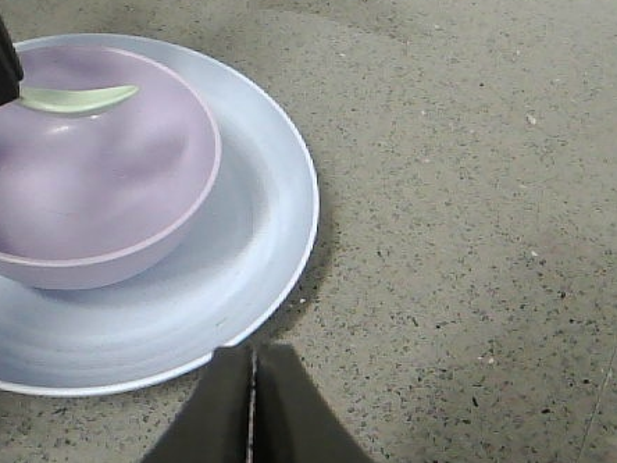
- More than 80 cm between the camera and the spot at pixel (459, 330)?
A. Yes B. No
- B
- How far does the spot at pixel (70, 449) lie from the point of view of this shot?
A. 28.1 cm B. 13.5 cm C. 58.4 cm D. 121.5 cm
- A
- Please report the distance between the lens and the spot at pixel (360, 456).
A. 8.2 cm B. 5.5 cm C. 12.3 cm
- A
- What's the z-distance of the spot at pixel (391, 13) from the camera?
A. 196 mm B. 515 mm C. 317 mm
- B
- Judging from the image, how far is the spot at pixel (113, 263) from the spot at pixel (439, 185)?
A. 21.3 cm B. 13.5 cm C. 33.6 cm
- A
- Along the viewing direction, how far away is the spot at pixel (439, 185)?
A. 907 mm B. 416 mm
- B
